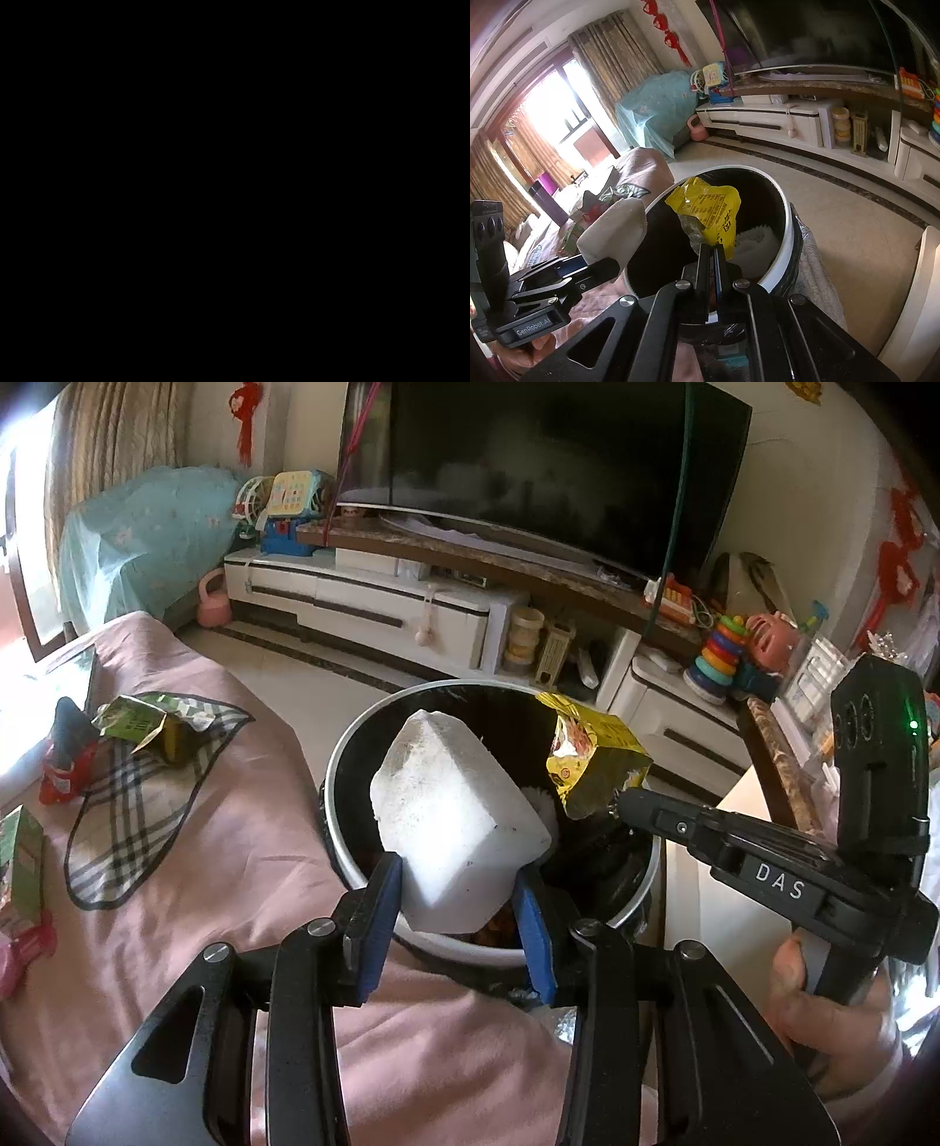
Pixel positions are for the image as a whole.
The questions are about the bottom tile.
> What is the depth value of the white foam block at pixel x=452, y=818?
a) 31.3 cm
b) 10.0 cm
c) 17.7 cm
b)
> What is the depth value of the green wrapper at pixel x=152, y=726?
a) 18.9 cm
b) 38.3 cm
a)
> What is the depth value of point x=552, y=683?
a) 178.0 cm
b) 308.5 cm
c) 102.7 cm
c)
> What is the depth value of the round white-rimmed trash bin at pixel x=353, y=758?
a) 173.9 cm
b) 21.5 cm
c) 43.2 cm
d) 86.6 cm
b)
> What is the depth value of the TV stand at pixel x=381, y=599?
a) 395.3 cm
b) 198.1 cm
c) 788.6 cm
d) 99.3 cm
d)
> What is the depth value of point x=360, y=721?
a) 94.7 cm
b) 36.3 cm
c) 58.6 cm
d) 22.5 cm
d)
